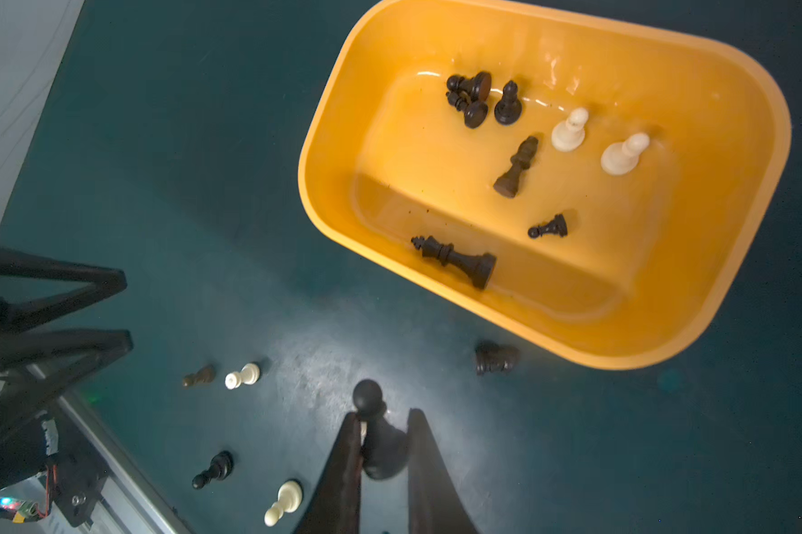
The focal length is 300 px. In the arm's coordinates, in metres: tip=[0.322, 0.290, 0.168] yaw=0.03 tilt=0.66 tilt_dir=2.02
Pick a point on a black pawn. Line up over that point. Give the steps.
Black pawn: at (379, 443)
Where the gripper would land: (375, 432)
Offset right in the picture ≈ 0.004 m
Offset up in the picture ≈ 0.000 m
Picture right, in the arm's axes = (cos(yaw), sin(yaw)) = (cos(0.03), sin(0.03)) = (1.000, 0.030)
Picture up, in the arm's axes = (-sin(yaw), cos(yaw)) = (-0.030, 1.000)
Move = offset right · picture right + offset up · picture up = 0.004 · (1.000, 0.030) + 0.000 · (-0.030, 1.000) = (0.004, 0.000) m
Target = tip + move = (0.322, 0.290) + (0.004, 0.000) = (0.326, 0.290) m
Length of the move = √(0.004² + 0.000²) = 0.004 m
Lined up before the move (within 0.02 m)? 0.004 < 0.02, so yes
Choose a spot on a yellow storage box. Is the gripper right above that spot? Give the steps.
Yellow storage box: at (324, 218)
Where the gripper would land: (375, 432)
Offset right in the picture ≈ -0.066 m
Offset up in the picture ≈ 0.091 m
Picture right, in the arm's axes = (cos(yaw), sin(yaw)) = (cos(0.03), sin(0.03)) = (1.000, 0.030)
Picture up, in the arm's axes = (-sin(yaw), cos(yaw)) = (-0.030, 1.000)
Move = offset right · picture right + offset up · picture up = -0.066 · (1.000, 0.030) + 0.091 · (-0.030, 1.000) = (-0.069, 0.089) m
Target = tip + move = (0.322, 0.290) + (-0.069, 0.089) = (0.253, 0.379) m
Length of the move = √((-0.069)² + 0.089²) = 0.113 m
Lined up (within 0.02 m)? 0.113 ≥ 0.02, so no
